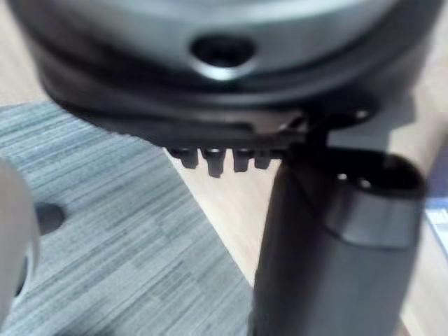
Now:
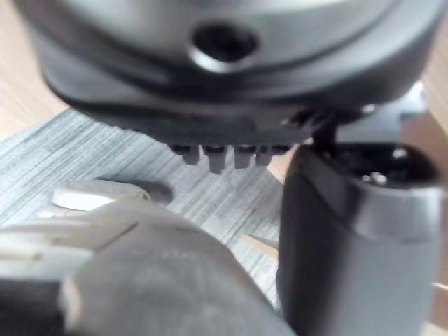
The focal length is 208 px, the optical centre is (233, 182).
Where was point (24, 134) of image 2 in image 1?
out of view
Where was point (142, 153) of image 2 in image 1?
[59, 176]
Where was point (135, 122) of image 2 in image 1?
on the gripper
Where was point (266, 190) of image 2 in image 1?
[196, 242]
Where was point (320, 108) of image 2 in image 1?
on the gripper
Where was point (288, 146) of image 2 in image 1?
on the gripper
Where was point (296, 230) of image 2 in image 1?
on the gripper
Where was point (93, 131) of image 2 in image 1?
[8, 140]
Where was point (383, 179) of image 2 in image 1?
on the gripper
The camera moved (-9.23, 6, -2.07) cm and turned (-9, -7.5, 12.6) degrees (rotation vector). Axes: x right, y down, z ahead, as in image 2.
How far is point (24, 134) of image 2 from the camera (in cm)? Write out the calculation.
Same point in image 1: out of view, so can't triangulate
Depth by eye ≈ 44.5 cm
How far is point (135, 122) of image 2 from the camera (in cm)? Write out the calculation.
Same point in image 1: it moves with the camera, so can't triangulate
Depth by eye ≈ 5.9 cm
